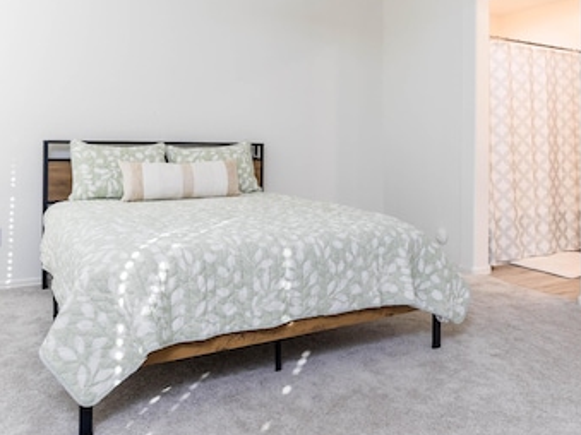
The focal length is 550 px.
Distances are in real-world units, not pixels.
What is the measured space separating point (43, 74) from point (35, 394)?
2.31 m

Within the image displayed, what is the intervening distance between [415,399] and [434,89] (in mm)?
2849

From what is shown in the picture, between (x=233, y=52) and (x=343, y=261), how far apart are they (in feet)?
8.19

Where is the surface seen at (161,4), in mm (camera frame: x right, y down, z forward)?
(-931, -1561, 3975)

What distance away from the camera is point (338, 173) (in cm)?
477

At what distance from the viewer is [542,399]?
2.03 meters

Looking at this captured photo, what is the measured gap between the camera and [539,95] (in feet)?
14.6

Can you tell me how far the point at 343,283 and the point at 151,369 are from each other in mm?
878

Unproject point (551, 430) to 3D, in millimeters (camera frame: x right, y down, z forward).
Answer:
(859, 696, 1818)

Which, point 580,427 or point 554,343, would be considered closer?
point 580,427

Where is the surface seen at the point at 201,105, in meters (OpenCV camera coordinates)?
(-0.67, -0.86, 4.19)

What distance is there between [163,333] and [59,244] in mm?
887

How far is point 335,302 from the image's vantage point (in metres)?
2.35

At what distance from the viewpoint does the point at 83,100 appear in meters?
3.83

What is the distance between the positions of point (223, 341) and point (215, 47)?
107 inches

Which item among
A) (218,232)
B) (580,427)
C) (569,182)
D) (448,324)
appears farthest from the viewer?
(569,182)

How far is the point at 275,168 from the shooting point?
452cm

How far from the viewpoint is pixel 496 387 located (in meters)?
2.15

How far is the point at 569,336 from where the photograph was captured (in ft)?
8.86

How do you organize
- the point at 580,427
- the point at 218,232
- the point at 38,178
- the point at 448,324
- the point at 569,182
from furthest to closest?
the point at 569,182
the point at 38,178
the point at 448,324
the point at 218,232
the point at 580,427

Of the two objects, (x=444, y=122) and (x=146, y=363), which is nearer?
(x=146, y=363)

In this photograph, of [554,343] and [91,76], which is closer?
[554,343]

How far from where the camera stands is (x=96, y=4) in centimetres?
380
